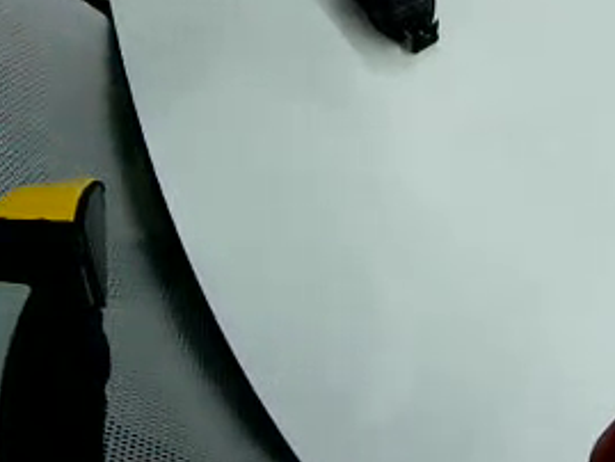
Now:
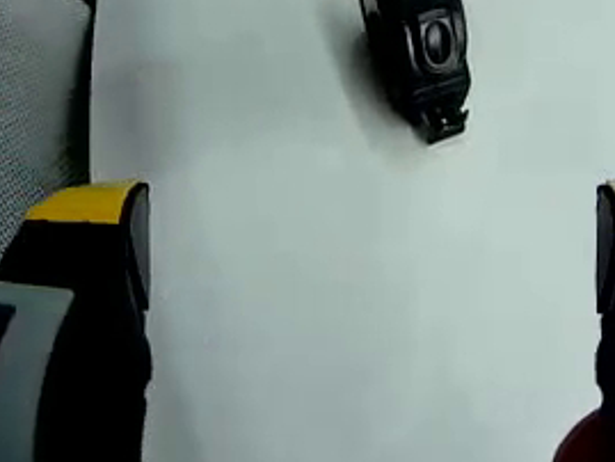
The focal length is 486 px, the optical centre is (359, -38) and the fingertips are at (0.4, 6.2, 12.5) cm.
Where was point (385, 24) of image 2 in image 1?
out of view
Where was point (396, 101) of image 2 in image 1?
[381, 24]
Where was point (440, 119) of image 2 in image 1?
[418, 31]
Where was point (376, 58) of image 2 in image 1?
[358, 0]
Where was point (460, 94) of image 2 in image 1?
[429, 10]
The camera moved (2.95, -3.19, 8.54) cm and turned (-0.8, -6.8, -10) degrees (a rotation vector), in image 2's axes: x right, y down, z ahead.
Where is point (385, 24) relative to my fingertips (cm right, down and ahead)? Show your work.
Same point in image 1: out of view, so can't triangulate
Depth by eye: about 26.0 cm
Right of the camera = (x - centre x) * depth / focal length = (385 - 359) * 26.0 / 486 = 1.4 cm
Down from the camera = (y - centre y) * depth / focal length = (24 - (-38)) * 26.0 / 486 = 3.3 cm
Offset = (right, down, depth) - fingertips = (1.4, 3.3, 26.0) - (0.4, 6.2, 12.5) = (1.0, -2.9, 13.5) cm
Between the fingers? no
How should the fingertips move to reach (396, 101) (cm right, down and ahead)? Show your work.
Same point in image 1: (381, 24)
Lens distortion: small
With the camera's turn undone = (381, 24) rotated by (0.8, 6.8, 10) degrees = (428, 26)
Disparity in y = 26 - 101 = -75 px
Pixels from centre = 26 - (-38) = 64 px
Depth = (focal length * move down - pixels from centre * move ahead) / disparity = (486 * (-3.19) - 64 * 8.54) / (-75) = (-1550.34 - 546.56) / (-75) = -2096.9 / (-75) = 28.0 cm
Right of the camera: about 2.2 cm
Down from the camera: about 8.3 cm
Offset = (right, down, depth) - fingertips = (2.2, 8.3, 28.0) - (0.4, 6.2, 12.5) = (1.8, 2.1, 15.5) cm
Between the fingers? no
